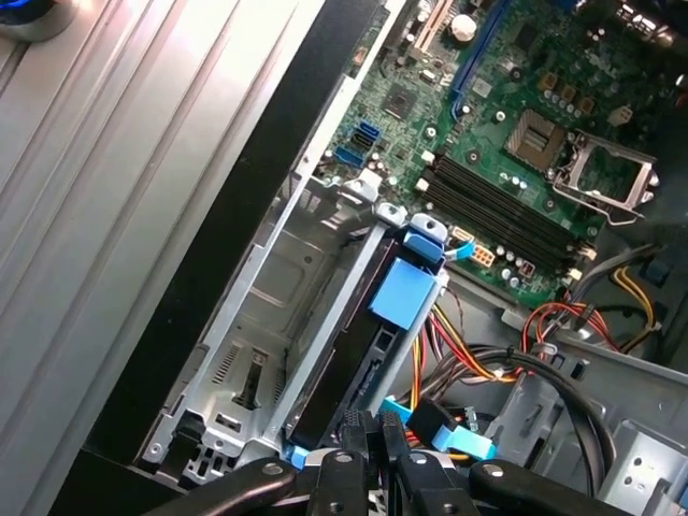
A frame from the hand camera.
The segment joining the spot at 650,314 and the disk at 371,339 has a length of 9 inches.
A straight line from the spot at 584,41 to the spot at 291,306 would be 13 inches long.
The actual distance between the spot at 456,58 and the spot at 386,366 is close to 10 inches.
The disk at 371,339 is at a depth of 7 inches.
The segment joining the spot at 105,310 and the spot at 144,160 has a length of 5 inches.
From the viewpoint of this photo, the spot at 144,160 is 13 inches away.
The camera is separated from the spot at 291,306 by 13 inches.
